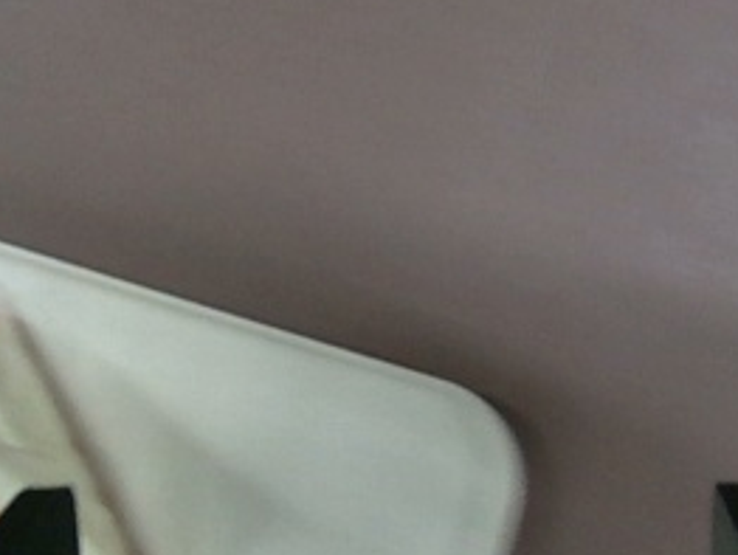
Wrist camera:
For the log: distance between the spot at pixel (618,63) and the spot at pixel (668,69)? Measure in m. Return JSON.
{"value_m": 0.018}

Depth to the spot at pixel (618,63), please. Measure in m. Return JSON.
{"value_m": 0.377}

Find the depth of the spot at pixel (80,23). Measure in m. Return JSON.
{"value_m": 0.420}

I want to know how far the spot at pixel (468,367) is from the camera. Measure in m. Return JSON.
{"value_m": 0.394}

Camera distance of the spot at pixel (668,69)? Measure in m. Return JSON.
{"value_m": 0.373}

